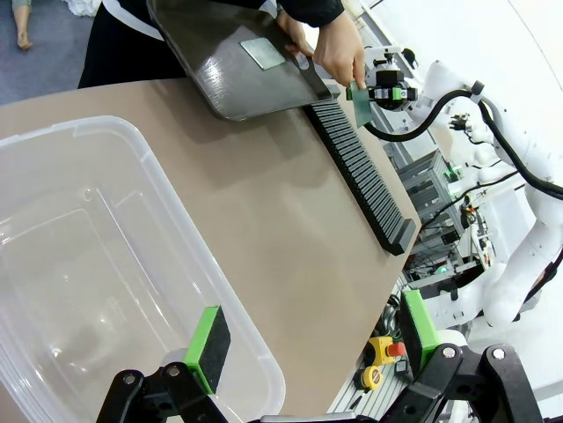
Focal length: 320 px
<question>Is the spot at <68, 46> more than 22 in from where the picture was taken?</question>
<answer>Yes.</answer>
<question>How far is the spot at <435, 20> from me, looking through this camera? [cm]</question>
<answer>243.1 cm.</answer>
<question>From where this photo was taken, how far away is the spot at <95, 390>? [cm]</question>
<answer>24.4 cm.</answer>
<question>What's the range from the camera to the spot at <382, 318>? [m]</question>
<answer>0.865 m.</answer>
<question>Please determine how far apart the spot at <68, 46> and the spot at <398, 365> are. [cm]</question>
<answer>203.3 cm.</answer>
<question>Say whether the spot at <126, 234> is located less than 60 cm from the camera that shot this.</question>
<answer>Yes.</answer>
